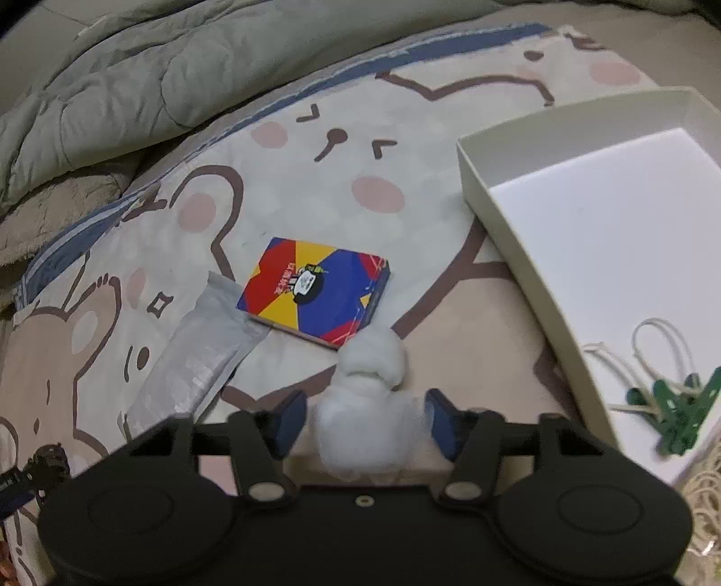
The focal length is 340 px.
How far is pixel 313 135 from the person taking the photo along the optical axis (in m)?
0.27

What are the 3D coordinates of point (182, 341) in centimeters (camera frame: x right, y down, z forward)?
(-13.7, 2.2, 22.0)

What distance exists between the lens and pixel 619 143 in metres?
0.19

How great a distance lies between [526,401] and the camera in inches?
6.06

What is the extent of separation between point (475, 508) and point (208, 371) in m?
0.20

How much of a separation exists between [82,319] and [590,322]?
0.49 meters

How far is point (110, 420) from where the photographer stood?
0.23 m

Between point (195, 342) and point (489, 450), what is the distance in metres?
0.21

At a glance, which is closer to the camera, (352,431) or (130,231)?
(352,431)

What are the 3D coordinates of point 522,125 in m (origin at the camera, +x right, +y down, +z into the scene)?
(0.099, -0.119, 0.174)

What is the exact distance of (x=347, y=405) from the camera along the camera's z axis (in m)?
0.15

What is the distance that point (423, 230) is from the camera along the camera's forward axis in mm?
218

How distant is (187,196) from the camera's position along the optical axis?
286mm

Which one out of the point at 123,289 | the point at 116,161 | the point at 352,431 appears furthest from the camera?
the point at 116,161

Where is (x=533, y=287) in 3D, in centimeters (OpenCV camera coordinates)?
(8.2, -1.2, 15.0)

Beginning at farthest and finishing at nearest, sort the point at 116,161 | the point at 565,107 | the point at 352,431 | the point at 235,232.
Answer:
1. the point at 116,161
2. the point at 235,232
3. the point at 565,107
4. the point at 352,431

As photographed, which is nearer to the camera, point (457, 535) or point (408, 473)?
point (457, 535)

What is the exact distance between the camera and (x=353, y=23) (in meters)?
0.35

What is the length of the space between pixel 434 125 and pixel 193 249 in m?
0.24

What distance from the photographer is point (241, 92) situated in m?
0.39

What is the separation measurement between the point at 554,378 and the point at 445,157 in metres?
0.18

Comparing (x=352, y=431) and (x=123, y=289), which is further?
(x=123, y=289)

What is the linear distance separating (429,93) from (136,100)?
0.43 m
